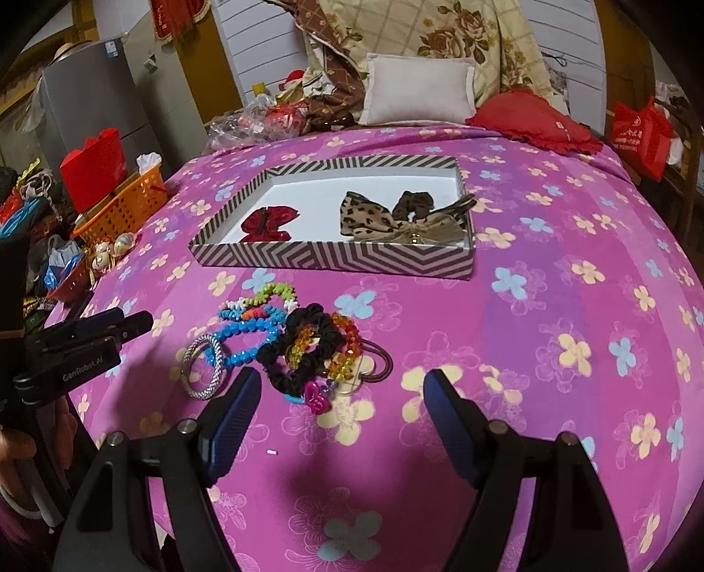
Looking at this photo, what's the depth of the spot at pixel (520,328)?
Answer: about 6.9 in
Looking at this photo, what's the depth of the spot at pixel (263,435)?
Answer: about 6.5 in
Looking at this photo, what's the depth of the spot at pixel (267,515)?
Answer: about 4.9 in
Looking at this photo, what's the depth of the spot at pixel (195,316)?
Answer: about 10.3 in
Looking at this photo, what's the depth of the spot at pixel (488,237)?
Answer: about 9.8 in
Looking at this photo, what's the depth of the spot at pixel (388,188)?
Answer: about 13.8 in
